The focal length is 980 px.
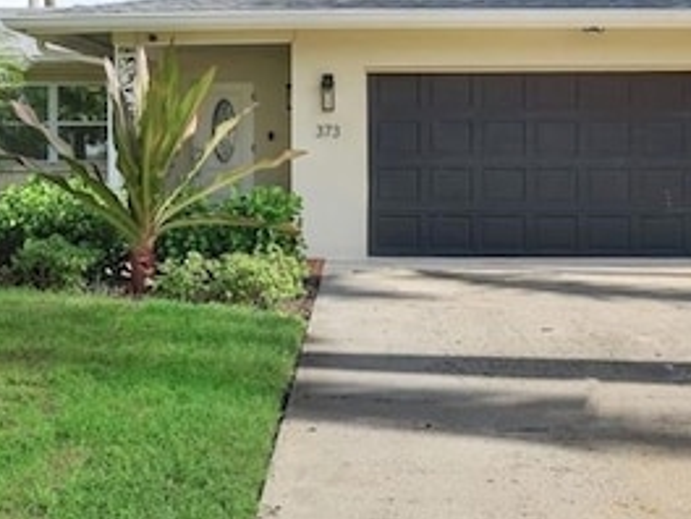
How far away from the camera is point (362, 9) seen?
415 inches

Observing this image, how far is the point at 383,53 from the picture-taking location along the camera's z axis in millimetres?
11102

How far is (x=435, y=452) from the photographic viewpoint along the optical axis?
191 inches

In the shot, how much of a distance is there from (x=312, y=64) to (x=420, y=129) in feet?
4.82

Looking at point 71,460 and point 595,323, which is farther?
point 595,323

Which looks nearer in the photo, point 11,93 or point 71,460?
point 71,460

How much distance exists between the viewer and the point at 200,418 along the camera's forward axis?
4.93 meters

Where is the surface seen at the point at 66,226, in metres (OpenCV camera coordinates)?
(-2.74, -0.33, 9.51)

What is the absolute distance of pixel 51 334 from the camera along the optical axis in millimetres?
6599

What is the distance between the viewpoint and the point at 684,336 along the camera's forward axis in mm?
7316

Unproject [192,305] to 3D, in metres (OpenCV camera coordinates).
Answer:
(-1.22, 0.35, 7.78)

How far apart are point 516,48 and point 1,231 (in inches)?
237

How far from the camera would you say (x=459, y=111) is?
37.1 ft

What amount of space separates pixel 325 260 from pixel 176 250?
8.02 feet

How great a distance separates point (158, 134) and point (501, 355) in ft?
11.6

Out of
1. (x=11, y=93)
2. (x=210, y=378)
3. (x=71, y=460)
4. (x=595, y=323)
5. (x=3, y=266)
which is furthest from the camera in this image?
(x=11, y=93)

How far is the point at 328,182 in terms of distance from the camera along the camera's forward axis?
11.3 m

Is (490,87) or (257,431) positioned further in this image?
(490,87)

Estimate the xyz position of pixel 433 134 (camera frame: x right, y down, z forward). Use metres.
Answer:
(1.02, -1.47, 11.36)

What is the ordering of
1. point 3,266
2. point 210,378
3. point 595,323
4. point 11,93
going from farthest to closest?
point 11,93
point 3,266
point 595,323
point 210,378

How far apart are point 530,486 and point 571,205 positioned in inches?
294

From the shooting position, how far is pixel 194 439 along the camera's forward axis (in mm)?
4633

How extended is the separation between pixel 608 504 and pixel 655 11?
24.7 feet
